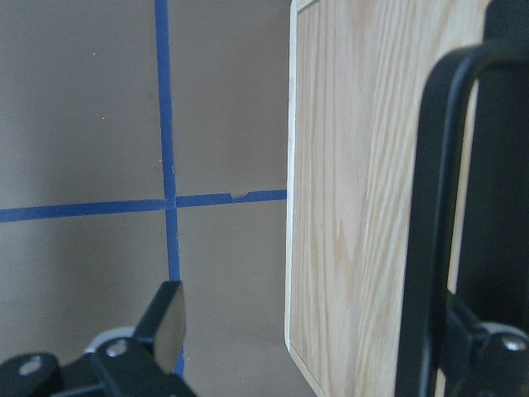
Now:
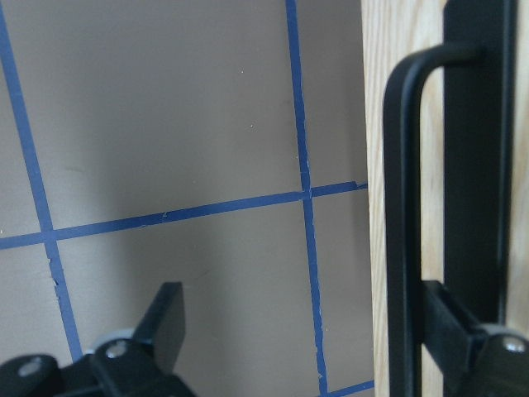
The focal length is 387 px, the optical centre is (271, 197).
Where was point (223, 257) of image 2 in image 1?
[61, 269]
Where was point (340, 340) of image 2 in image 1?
[204, 371]
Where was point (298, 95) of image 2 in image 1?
[165, 89]
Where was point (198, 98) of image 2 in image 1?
[35, 77]
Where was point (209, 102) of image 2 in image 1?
[49, 84]
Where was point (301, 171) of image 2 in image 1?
[164, 177]
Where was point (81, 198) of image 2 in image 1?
out of view
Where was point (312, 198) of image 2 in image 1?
[177, 209]
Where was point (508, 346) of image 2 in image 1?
on the gripper
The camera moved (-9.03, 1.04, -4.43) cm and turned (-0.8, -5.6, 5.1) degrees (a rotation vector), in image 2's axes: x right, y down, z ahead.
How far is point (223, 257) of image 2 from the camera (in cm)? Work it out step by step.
Match in image 1: (61, 269)
Lens distortion: small
With the camera's turn undone = (61, 269) rotated by (0.8, 5.6, -5.1) degrees = (115, 276)
Disparity in x = 115 - 223 = -108 px
Pixels from centre = 115 - 271 = -156 px
Depth = (focal length * move right - pixels from centre * move ahead) / disparity = (387 * (-9.03) - (-156) * (-4.43)) / (-108) = (-3494.61 - 691.08) / (-108) = -4185.69 / (-108) = 38.8 cm
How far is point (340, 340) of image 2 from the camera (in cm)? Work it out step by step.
Match in image 1: (204, 371)
Lens distortion: small
With the camera's turn undone = (204, 371) rotated by (0.8, 5.6, -5.1) degrees = (258, 366)
Disparity in x = 258 - 340 = -82 px
Pixels from centre = 258 - 271 = -13 px
Depth = (focal length * move right - pixels from centre * move ahead) / disparity = (387 * (-9.03) - (-13) * (-4.43)) / (-82) = (-3494.61 - 57.59) / (-82) = -3552.2 / (-82) = 43.3 cm
